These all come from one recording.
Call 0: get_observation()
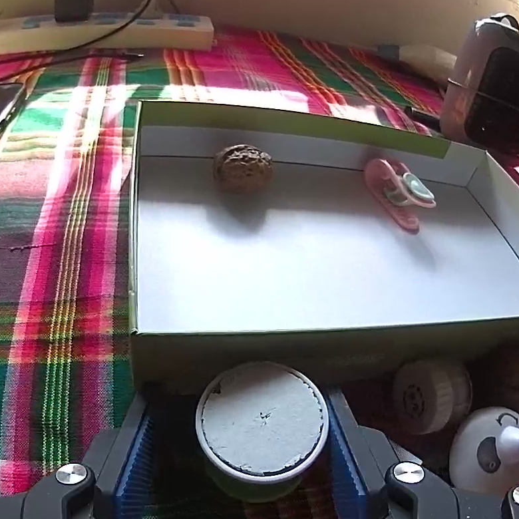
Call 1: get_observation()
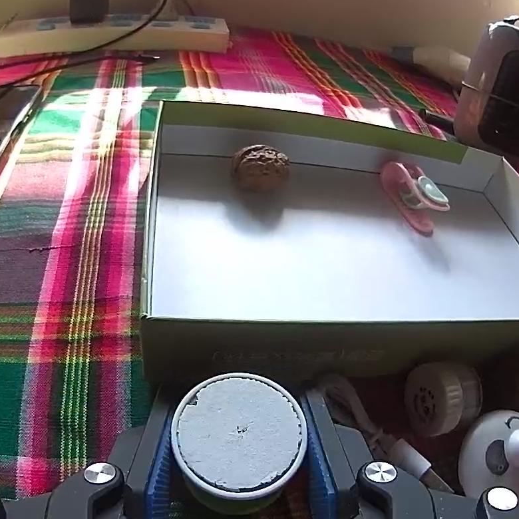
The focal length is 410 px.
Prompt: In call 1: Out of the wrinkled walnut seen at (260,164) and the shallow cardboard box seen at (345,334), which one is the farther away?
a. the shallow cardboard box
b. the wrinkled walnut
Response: b

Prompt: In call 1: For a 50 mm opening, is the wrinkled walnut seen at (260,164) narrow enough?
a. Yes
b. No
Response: a

